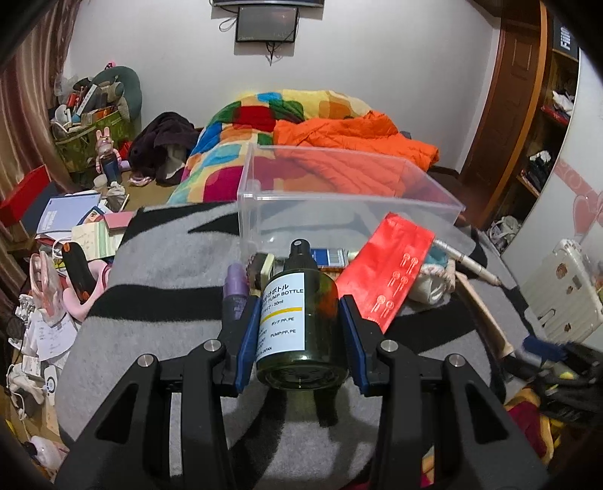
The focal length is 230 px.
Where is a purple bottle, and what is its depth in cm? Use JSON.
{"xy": [235, 285], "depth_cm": 17.7}
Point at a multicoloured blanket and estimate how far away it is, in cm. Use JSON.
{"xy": [248, 121], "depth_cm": 72.7}
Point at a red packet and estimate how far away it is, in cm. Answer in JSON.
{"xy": [380, 278], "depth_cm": 17.5}
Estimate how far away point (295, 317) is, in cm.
9.1
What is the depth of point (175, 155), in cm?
78.6
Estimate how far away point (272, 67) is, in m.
1.280
